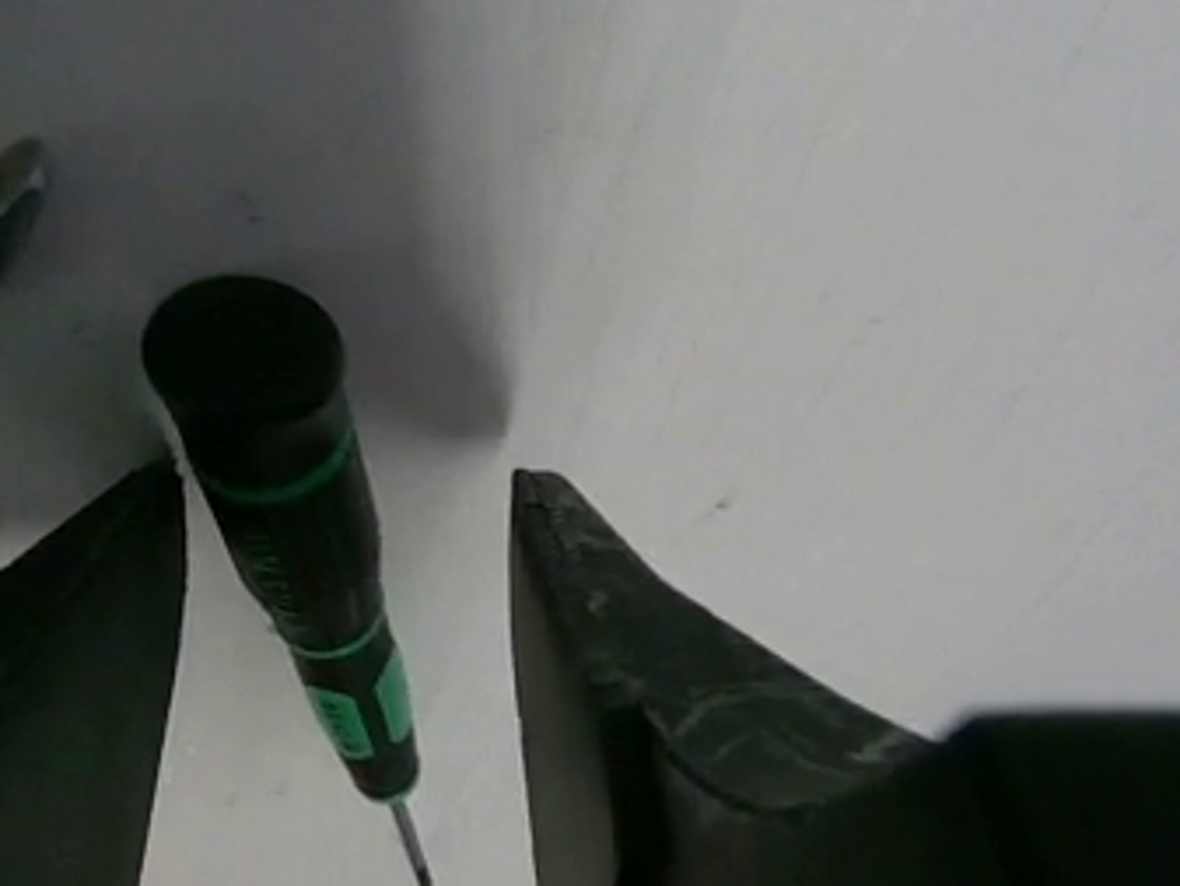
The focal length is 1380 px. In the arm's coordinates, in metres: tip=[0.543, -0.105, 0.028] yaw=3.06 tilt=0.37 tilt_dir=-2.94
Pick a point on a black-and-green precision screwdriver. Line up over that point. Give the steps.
Black-and-green precision screwdriver: at (243, 351)
Spot straight below the gripper: (341, 493)
Gap right in the image ≈ -0.009 m
Gap up in the image ≈ 0.025 m
Image right, in the arm's axes = (cos(yaw), sin(yaw)) = (cos(3.06), sin(3.06)) = (-0.997, 0.082)
Image up, in the arm's axes = (-sin(yaw), cos(yaw)) = (-0.082, -0.997)
Move = gap right · image right + gap up · image up = -0.009 · (-0.997, 0.082) + 0.025 · (-0.082, -0.997) = (0.007, -0.026) m
New position = tip + move = (0.543, -0.105) + (0.007, -0.026) = (0.550, -0.131) m
Length of the move = √(0.007² + (-0.026)²) = 0.027 m
Lined up before the move (within 0.02 m)? 0.027 ≥ 0.02, so no
